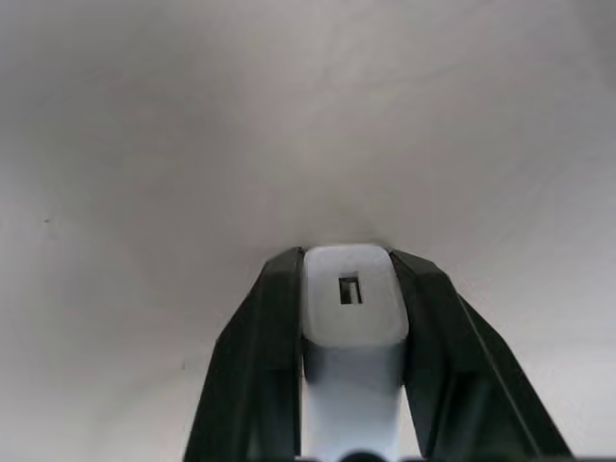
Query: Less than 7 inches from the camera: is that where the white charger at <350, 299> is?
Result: yep
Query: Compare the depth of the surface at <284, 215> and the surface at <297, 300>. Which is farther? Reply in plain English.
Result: The surface at <284, 215>, it's more distant.
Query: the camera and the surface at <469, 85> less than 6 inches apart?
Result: yep
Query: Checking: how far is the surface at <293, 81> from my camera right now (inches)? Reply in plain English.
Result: Approximately 3.3 inches.
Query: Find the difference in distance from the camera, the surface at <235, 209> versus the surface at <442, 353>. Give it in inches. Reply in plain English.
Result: The surface at <235, 209> is 1.2 inches farther back.
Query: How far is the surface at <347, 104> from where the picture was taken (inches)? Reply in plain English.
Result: 3.4 inches.
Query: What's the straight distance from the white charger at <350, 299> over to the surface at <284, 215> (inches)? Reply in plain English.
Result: Around 1.1 inches.
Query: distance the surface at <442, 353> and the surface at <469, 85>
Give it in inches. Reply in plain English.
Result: About 2.3 inches apart.
